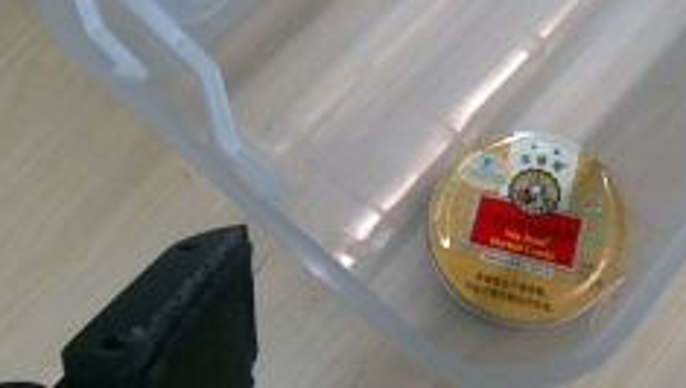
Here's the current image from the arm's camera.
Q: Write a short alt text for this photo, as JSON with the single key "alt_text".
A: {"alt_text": "A round gold herbal candy tin with a red label in a clear plastic bin on a pale wood-look surface, with a dark gripper part at the lower left."}
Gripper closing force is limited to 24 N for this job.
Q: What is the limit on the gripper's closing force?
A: The closing force is limited to 24 N.
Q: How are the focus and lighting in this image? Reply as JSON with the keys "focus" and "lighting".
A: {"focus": "somewhat soft, with small print hard to read", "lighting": "adequate, with bright reflections on the shiny plastic"}
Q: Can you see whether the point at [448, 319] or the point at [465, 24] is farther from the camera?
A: The point at [465, 24].
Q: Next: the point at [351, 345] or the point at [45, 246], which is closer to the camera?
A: The point at [351, 345].
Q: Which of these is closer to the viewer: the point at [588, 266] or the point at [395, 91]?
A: The point at [588, 266].
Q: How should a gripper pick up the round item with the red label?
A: Grip it gently by opposite sides of its rim, keeping clear of the container walls.
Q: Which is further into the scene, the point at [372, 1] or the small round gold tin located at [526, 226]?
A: The point at [372, 1].
